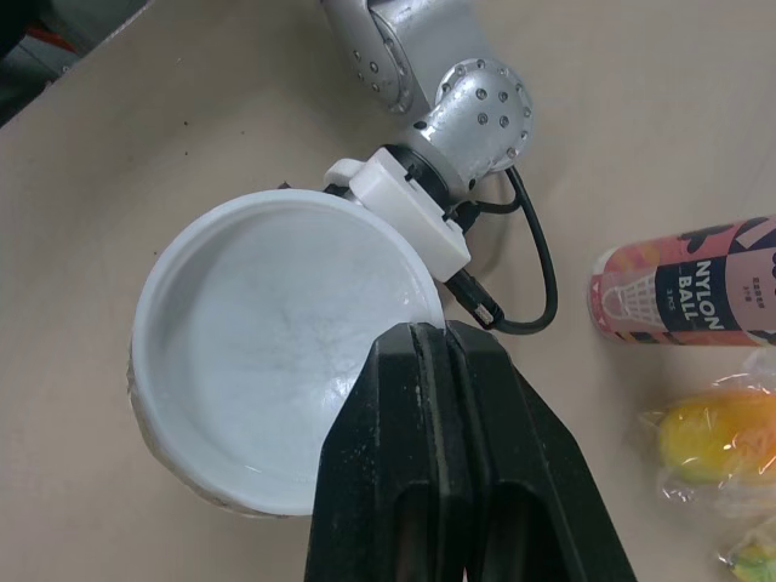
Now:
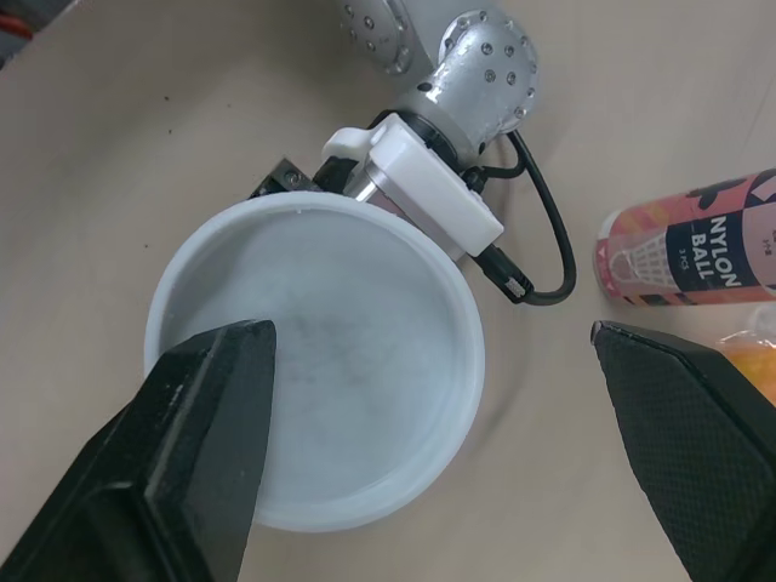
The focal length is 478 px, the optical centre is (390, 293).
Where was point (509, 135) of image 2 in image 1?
[508, 174]
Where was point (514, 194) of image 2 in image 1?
[512, 229]
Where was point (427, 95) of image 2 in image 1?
[422, 132]
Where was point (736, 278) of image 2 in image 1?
[719, 321]
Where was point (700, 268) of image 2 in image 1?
[685, 309]
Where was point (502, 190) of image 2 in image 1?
[500, 225]
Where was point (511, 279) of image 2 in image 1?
[479, 306]
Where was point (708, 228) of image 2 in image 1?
[694, 271]
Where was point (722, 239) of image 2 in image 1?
[706, 283]
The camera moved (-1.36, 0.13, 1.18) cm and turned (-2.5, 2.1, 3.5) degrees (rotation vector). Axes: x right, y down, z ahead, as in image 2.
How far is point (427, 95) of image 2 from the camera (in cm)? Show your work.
Match in image 1: (422, 132)
Lens distortion: small
Corrected for the turn = (422, 132) rotated by (2.5, -2.1, -3.5) degrees = (394, 108)
Parallax in x = 394 - 427 = -33 px
Pixels from centre = 394 - 390 = 4 px
Depth = (focal length * move right - pixels from centre * move ahead) / parallax = (478 * (-1.36) - 4 * 1.18) / (-33) = (-650.08 - 4.72) / (-33) = -654.8 / (-33) = 19.8 cm
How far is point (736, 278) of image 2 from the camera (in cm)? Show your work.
Match in image 1: (719, 321)
Lens distortion: small
Corrected for the turn = (719, 321) rotated by (2.5, -2.1, -3.5) degrees = (694, 281)
Parallax in x = 694 - 736 = -42 px
Pixels from centre = 694 - 390 = 304 px
Depth = (focal length * move right - pixels from centre * move ahead) / parallax = (478 * (-1.36) - 304 * 1.18) / (-42) = (-650.08 - 358.72) / (-42) = -1008.8 / (-42) = 24.0 cm
